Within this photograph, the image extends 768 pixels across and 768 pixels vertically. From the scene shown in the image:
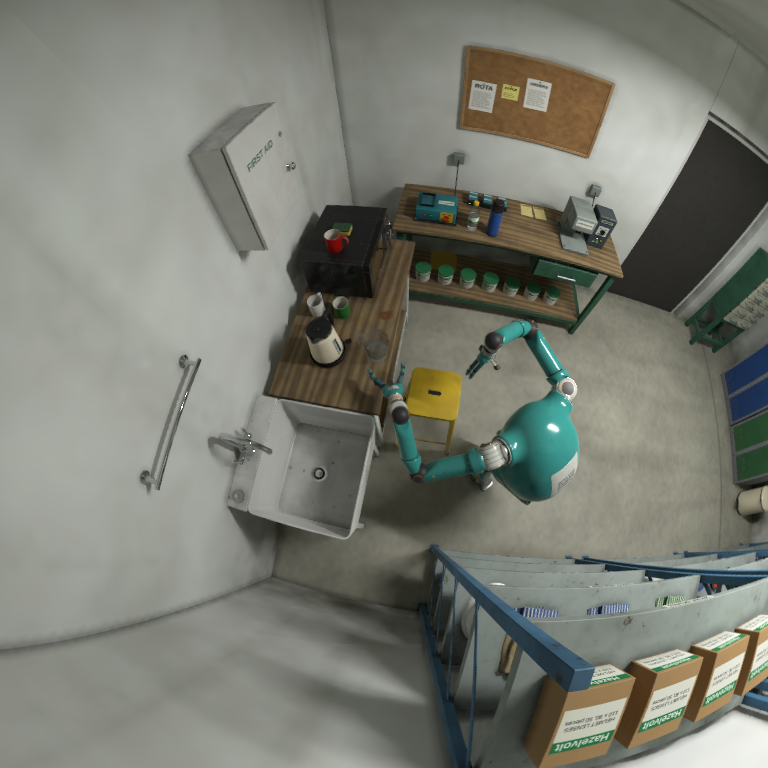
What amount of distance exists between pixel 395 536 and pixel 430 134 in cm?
270.2

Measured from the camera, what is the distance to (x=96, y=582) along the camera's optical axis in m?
0.57

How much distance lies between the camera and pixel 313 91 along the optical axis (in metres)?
1.29

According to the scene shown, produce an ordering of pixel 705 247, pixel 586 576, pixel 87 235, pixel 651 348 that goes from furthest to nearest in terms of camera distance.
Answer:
pixel 651 348, pixel 705 247, pixel 586 576, pixel 87 235

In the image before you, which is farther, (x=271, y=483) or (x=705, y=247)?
(x=705, y=247)

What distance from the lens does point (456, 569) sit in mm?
1092

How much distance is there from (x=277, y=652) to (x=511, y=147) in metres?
2.97

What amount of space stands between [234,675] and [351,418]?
3.901 feet

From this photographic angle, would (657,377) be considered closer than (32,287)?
No

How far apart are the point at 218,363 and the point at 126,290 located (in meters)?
0.54

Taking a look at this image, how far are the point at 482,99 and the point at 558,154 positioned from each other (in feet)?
2.09

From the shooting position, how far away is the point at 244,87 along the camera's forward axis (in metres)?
0.81

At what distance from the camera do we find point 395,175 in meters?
2.15

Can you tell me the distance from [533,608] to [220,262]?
155.4 centimetres

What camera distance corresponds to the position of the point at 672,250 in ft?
6.48

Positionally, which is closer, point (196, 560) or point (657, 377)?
point (196, 560)

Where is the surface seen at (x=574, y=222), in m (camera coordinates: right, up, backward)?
(1.194, 1.013, -1.674)

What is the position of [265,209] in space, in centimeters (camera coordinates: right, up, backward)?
(-42.2, 62.2, -102.0)

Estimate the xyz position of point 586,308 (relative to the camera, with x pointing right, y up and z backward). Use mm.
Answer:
(1587, 592, -2225)

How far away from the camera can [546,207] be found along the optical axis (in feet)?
6.61

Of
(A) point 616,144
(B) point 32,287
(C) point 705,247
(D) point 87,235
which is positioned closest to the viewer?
(B) point 32,287

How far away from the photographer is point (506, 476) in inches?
54.71

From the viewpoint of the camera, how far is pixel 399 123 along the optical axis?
1.73 metres
